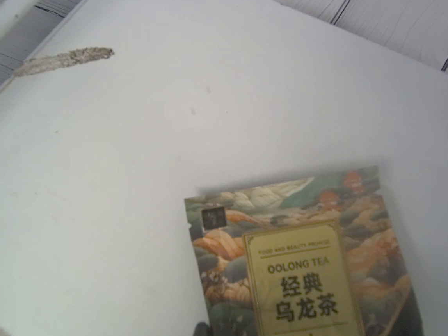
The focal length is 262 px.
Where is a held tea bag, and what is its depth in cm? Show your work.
Position in the image: (299, 274)
Edges: (209, 320), (408, 276)
Size in the image = √((408 − 209)² + (320 − 276)²) = 204 px
True size ≈ 7.9 cm
Depth = focal length × true size / size in the image = 262 × 7.9 / 204 = 10.1 cm
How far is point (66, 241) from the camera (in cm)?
11.1
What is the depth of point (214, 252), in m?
0.11
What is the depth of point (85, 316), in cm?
10.2
